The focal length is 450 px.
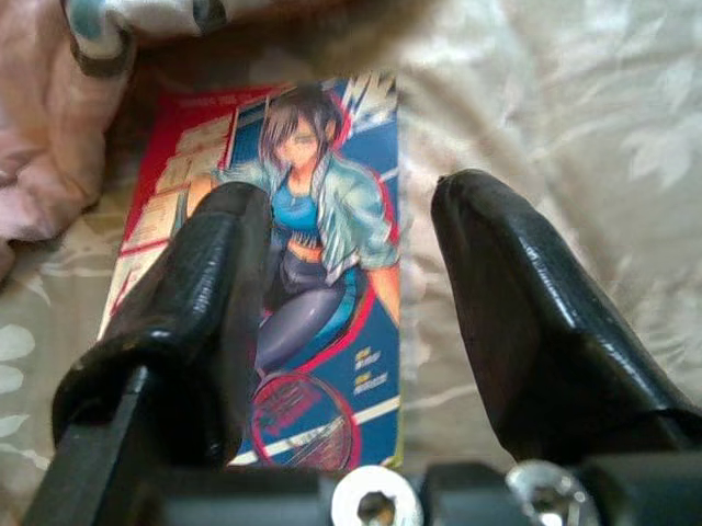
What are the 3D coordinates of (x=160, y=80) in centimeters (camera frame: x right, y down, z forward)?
(-11.5, -10.9, 27.1)

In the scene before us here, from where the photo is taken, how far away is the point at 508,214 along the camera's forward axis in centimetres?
7.0

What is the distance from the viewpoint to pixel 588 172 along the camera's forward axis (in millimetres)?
232

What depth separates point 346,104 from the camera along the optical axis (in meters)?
0.256

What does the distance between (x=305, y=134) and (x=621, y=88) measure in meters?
0.186

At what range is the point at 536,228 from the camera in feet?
0.221

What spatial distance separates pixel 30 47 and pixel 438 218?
0.254 m

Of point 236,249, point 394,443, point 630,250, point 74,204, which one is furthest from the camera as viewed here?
point 74,204

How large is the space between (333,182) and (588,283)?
7.23 inches

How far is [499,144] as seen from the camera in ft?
0.799

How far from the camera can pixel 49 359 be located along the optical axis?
22.4 cm

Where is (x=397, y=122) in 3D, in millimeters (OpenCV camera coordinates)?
(29, -78, 253)

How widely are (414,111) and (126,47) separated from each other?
154mm

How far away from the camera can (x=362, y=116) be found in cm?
25.2

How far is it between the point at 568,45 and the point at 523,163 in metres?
0.098

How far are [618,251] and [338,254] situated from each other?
0.137 metres

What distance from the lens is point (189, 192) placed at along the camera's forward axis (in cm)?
24.2

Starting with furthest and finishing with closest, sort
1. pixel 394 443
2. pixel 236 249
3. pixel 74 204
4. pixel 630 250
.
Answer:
pixel 74 204
pixel 630 250
pixel 394 443
pixel 236 249

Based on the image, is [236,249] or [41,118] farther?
[41,118]

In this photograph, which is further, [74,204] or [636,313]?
[74,204]

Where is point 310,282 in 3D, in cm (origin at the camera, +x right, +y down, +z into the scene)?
(-1.7, 1.2, 21.3)

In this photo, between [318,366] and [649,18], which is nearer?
[318,366]

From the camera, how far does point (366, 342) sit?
7.72 inches
